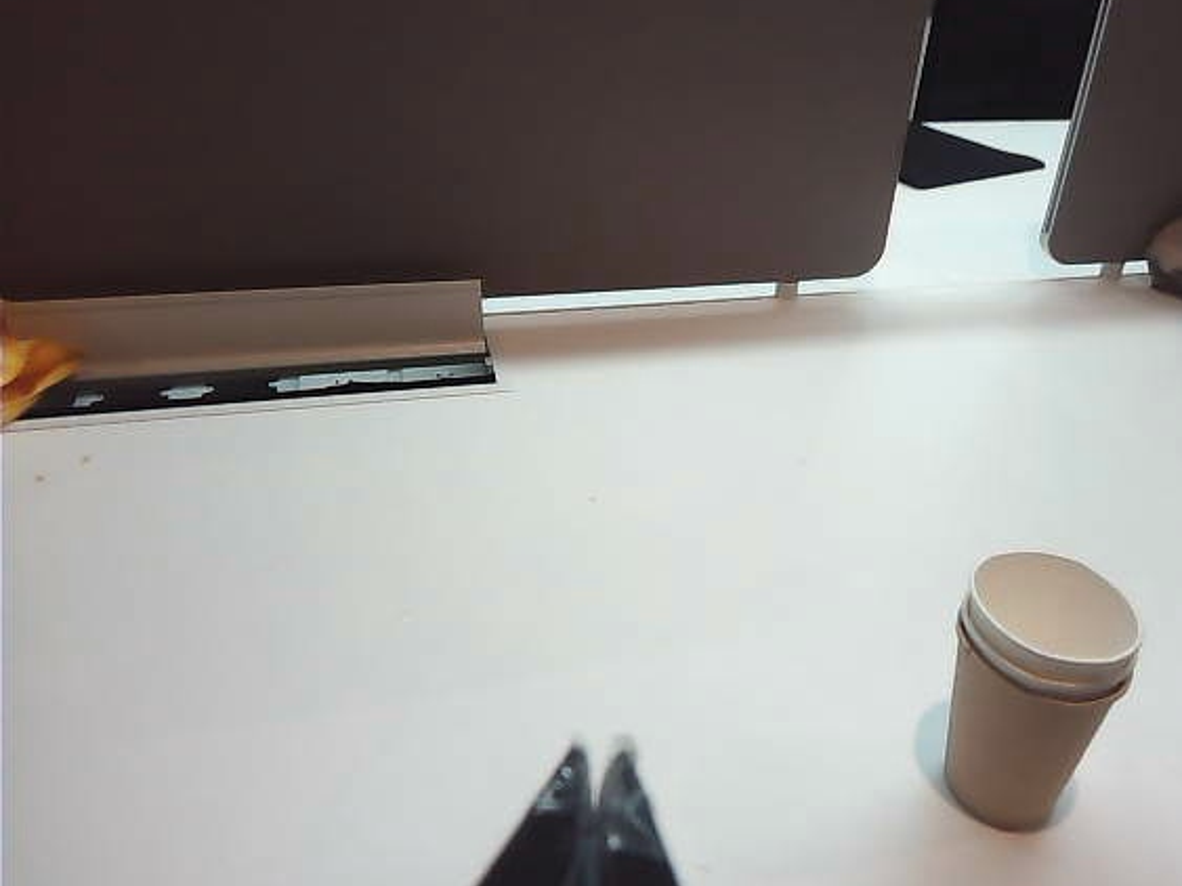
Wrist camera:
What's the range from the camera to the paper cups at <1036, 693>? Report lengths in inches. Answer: It's roughly 15.9 in from the lens.
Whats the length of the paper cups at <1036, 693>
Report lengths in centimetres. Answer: Estimated 13.1 cm.
